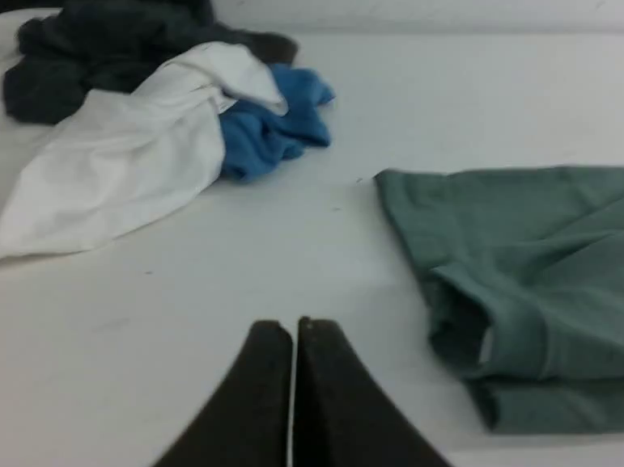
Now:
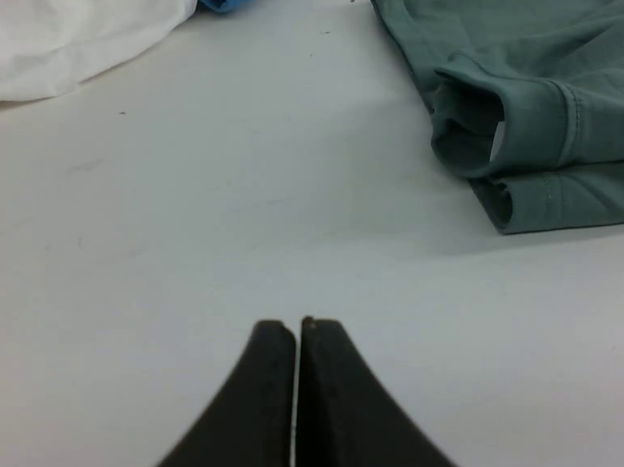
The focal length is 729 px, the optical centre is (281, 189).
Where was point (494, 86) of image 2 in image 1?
[483, 301]
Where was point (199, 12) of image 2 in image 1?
[222, 178]
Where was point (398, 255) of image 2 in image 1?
hidden
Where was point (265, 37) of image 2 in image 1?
[281, 210]
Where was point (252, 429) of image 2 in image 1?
on the gripper
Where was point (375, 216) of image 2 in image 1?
hidden
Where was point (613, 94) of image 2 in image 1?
[589, 316]
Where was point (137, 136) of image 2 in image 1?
[162, 300]
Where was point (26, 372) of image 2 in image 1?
out of view
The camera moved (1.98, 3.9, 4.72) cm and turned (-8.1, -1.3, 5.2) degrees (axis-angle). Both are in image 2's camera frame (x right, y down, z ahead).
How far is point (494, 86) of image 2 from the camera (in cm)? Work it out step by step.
Same point in image 1: (483, 301)
Lens distortion: small
Corrected for the turn = (483, 301) rotated by (8.1, 1.3, -5.2) degrees = (503, 178)
Shift in y = 178 - 86 = 92 px
Pixels from centre = 178 - 189 = -11 px
Depth = (focal length * move down - pixels from centre * move ahead) / shift = (729 * 3.9 - (-11) * 4.72) / 92 = (2843.1 - (-51.92)) / 92 = 2895.02 / 92 = 31.5 cm
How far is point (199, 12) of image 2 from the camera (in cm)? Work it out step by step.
Same point in image 1: (222, 178)
Lens distortion: small
Corrected for the turn = (222, 178) rotated by (8.1, 1.3, -5.2) degrees = (233, 79)
Shift in y = 79 - 12 = 67 px
Pixels from centre = 79 - 189 = -110 px
Depth = (focal length * move down - pixels from centre * move ahead) / shift = (729 * 3.9 - (-110) * 4.72) / 67 = (2843.1 - (-519.2)) / 67 = 3362.3 / 67 = 50.2 cm
